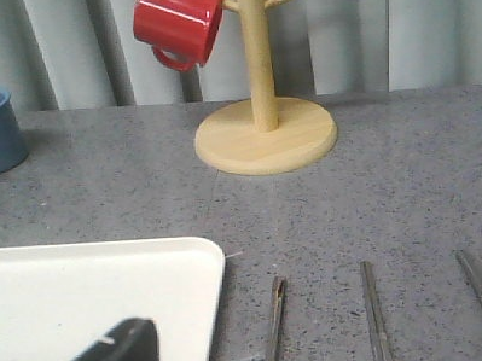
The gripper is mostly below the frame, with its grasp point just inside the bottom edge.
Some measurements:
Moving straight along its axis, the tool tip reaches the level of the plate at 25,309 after 11.0 in.
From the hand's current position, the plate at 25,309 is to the left.
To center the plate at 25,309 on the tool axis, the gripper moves 8.7 in to the left and 6.3 in down.
